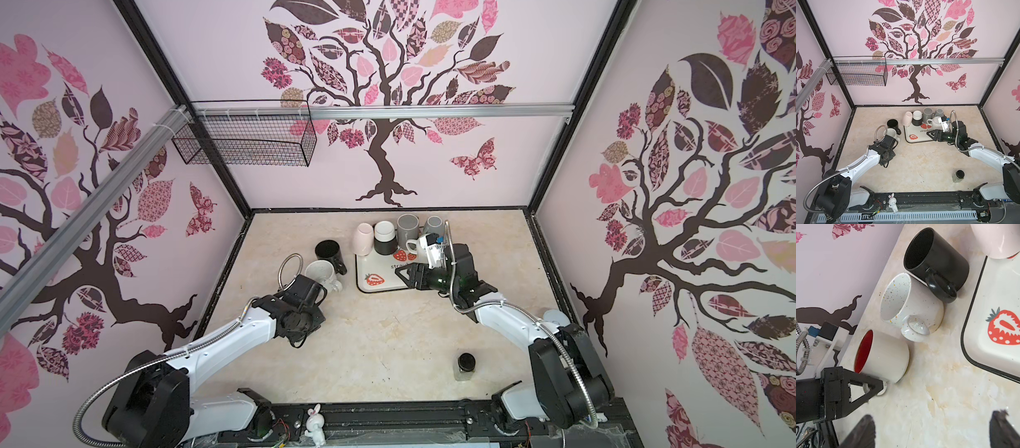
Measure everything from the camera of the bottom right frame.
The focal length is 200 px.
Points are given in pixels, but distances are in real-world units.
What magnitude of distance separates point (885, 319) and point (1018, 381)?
0.748 feet

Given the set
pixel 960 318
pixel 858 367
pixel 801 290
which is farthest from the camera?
pixel 801 290

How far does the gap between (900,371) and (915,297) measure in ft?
0.47

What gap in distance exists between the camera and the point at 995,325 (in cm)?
28.2

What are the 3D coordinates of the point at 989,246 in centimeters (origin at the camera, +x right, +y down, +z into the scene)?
(12.2, -12.6, 27.9)

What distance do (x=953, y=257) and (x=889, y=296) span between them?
13.9 cm

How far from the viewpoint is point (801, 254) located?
0.63 m

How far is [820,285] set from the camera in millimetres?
677

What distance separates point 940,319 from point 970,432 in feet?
0.57

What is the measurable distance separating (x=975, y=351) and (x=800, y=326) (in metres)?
0.59

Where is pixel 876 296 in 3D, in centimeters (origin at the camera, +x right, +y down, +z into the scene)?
(-9.8, -12.3, 65.8)

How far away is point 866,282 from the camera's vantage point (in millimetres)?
740

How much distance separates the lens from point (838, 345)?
37.8cm

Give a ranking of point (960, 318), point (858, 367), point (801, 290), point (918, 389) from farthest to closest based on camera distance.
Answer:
point (801, 290)
point (858, 367)
point (918, 389)
point (960, 318)

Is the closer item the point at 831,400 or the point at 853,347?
the point at 831,400

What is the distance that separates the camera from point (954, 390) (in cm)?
31.4

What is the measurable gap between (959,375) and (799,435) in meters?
0.66

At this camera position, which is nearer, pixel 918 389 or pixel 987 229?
pixel 987 229

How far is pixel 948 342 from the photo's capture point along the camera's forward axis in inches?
13.86

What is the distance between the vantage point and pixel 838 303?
0.72 meters

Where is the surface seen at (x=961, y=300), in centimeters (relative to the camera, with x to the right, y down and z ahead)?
(9.7, -6.1, 35.5)

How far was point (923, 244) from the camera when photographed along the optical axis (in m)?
0.36

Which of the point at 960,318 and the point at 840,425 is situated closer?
the point at 960,318
